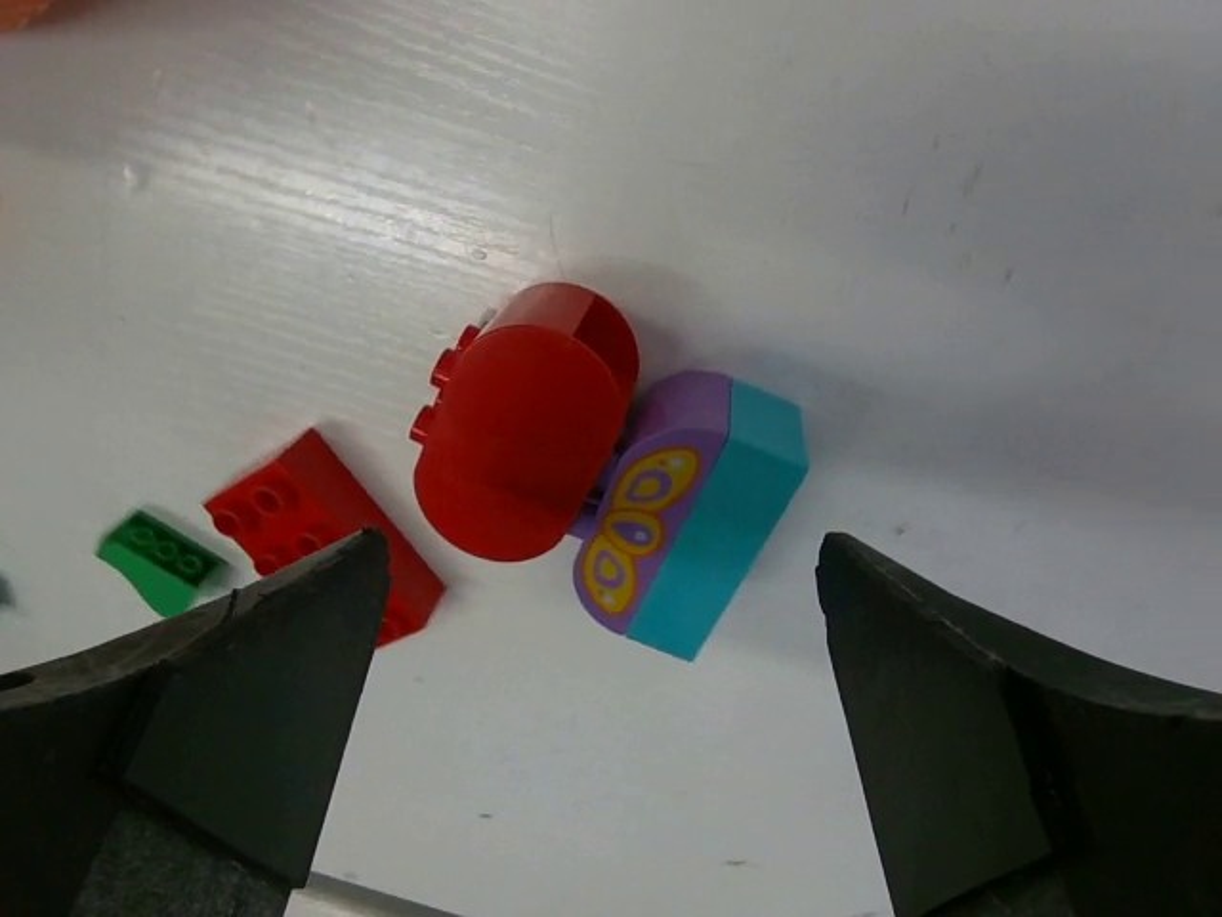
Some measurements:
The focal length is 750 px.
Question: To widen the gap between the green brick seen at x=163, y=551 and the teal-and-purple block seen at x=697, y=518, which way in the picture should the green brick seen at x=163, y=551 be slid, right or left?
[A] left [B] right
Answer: A

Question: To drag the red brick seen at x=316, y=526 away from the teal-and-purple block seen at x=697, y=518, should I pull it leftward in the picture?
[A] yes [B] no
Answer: A

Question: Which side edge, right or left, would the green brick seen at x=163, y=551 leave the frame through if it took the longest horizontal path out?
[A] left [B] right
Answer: B

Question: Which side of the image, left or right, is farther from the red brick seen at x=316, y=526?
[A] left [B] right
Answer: B

